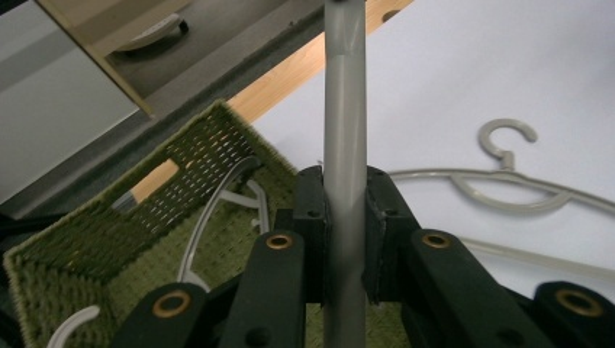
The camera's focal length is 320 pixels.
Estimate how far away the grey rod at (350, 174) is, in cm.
9.9
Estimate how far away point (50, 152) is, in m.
1.26
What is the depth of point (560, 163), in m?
0.36
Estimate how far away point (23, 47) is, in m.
1.03
